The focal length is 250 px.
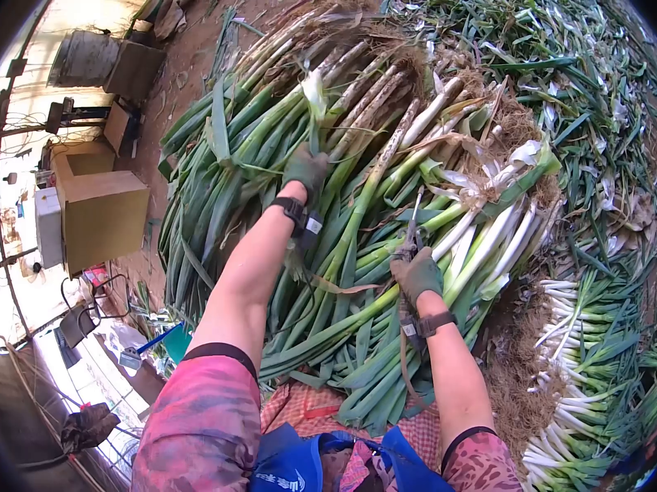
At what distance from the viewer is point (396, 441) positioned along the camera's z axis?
11.86 inches

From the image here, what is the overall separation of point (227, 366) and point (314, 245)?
0.40 meters

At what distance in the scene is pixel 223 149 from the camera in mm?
468

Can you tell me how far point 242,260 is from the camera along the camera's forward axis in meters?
0.30

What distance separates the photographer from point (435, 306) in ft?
1.28

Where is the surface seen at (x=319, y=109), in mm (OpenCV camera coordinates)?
(-19, -269, 447)

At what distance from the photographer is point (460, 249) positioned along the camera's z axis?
48.6 centimetres

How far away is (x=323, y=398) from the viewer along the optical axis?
0.54 meters

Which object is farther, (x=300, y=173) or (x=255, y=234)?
(x=300, y=173)

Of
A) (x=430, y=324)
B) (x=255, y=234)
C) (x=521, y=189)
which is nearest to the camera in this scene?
(x=255, y=234)

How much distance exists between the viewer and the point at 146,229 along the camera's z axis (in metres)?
1.40

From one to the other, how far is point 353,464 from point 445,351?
26.4cm

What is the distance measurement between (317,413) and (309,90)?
2.353 ft

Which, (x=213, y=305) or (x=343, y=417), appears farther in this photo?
(x=343, y=417)

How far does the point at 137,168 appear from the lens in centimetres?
130.0

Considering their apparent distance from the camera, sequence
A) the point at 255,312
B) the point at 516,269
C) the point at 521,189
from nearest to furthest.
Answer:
the point at 255,312, the point at 521,189, the point at 516,269

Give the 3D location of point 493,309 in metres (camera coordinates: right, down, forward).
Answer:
(0.749, 0.285, 0.941)

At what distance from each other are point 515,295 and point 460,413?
885 mm

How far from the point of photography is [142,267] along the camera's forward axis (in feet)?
5.18

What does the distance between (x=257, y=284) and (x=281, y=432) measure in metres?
0.23

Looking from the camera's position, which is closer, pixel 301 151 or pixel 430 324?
pixel 430 324

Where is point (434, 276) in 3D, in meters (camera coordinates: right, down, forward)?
(0.192, 0.055, 0.430)

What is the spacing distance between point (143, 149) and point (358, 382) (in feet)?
5.83
